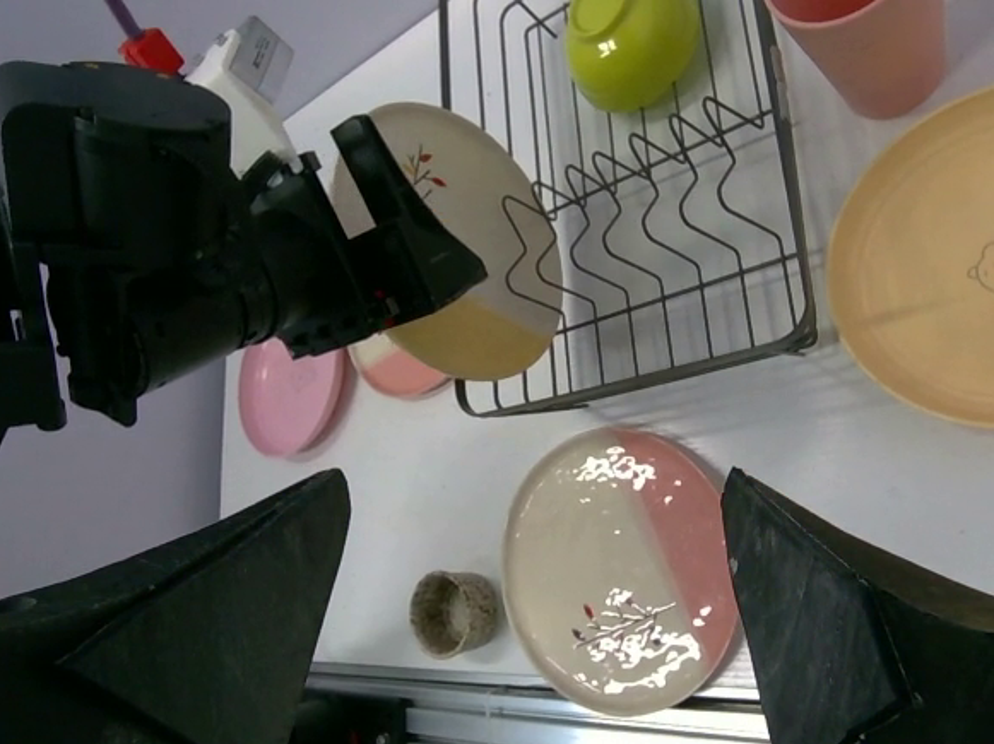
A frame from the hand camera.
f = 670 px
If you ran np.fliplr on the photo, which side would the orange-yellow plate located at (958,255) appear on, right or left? left
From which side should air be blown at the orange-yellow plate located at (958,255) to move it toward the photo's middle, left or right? right
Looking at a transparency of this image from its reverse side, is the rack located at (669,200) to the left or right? left
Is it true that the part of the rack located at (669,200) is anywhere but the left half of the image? yes
